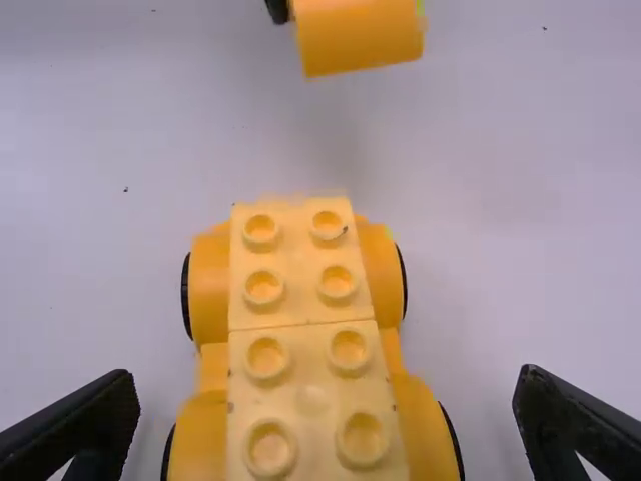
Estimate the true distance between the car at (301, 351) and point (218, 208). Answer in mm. approx. 91 millimetres
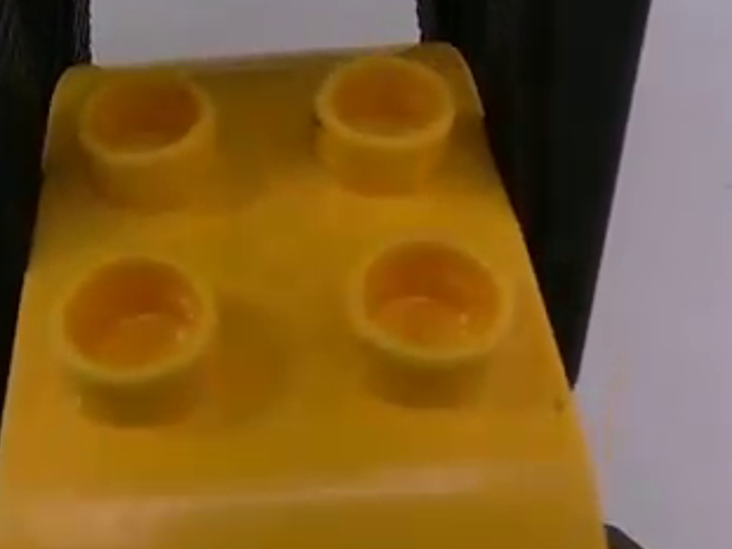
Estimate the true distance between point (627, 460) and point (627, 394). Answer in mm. approx. 10 millimetres
